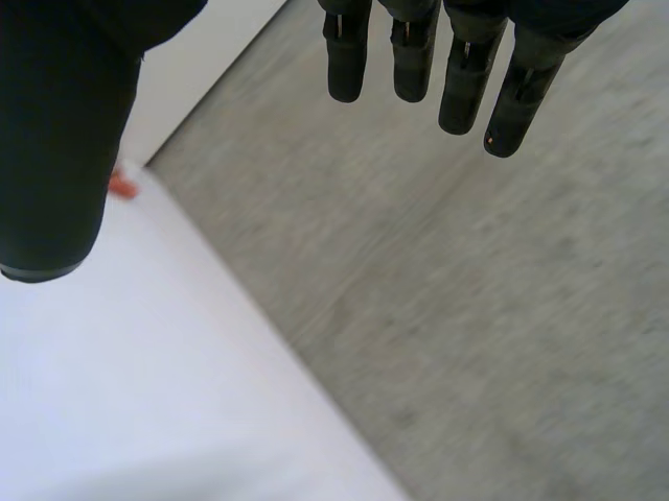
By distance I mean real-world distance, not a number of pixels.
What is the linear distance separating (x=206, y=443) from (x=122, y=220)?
1.218 feet

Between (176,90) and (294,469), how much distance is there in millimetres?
802

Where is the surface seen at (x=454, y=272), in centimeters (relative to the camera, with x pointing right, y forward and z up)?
(18.3, 61.4, -3.8)

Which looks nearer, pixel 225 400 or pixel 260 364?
pixel 225 400

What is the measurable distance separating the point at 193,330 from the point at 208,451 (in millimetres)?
176

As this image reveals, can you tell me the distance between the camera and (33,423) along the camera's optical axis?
241 millimetres

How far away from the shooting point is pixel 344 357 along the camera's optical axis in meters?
0.646

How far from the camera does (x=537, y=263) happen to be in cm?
57.1

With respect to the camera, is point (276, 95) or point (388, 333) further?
point (276, 95)

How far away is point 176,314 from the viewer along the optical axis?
0.479 meters

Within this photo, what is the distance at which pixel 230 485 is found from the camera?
31.8 centimetres

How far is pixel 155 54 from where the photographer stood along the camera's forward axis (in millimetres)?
819

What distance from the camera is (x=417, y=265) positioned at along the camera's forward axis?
2.101ft

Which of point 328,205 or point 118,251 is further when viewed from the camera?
point 328,205

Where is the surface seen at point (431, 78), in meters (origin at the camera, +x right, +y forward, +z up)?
(0.176, 0.721, 0.296)

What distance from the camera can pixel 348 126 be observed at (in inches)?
30.17

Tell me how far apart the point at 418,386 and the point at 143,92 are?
776 millimetres
